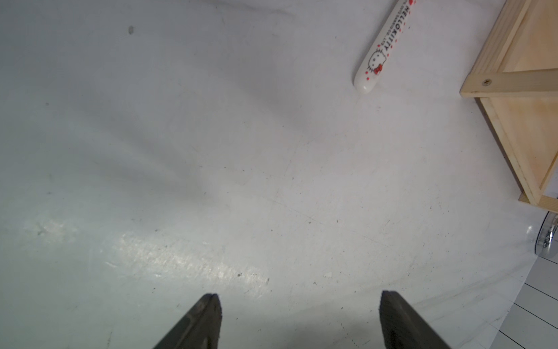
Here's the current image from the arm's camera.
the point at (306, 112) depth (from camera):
0.15 m
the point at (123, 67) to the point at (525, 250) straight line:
0.74 m
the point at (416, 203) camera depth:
0.23 m
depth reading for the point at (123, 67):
0.11 m
